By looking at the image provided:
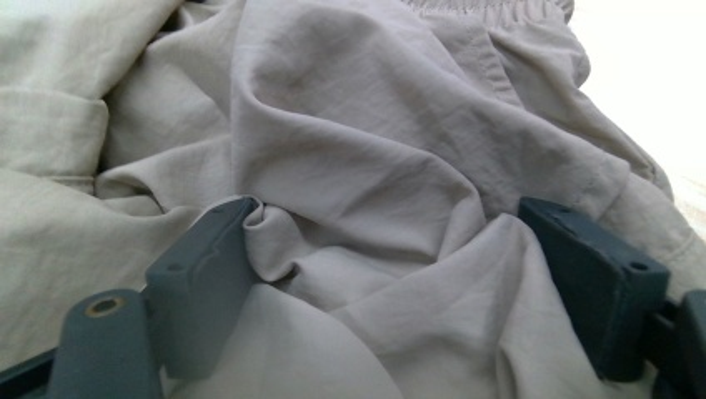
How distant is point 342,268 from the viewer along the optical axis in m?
0.091

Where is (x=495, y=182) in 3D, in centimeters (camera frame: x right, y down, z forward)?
(3.8, -0.5, 9.5)

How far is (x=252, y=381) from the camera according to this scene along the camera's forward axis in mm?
74

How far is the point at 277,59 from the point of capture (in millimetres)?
100

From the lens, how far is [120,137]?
133 mm

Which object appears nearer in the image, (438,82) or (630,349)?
(630,349)

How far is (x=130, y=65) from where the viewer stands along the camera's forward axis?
5.49 inches

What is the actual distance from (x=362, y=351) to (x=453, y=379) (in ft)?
0.069

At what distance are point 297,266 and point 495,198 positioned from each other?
0.180 ft

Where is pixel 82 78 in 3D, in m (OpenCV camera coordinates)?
(-0.099, -0.045, 0.132)

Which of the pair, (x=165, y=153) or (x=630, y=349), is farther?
(x=165, y=153)

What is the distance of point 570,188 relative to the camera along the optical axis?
0.297 feet

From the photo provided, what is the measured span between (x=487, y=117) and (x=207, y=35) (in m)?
0.101

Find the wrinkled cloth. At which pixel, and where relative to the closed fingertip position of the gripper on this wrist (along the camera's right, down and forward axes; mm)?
(358, 167), offset (-7, -17, -18)

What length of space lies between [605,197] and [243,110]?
9.4 centimetres

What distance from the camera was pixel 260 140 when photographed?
96 millimetres

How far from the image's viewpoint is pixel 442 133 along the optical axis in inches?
3.80
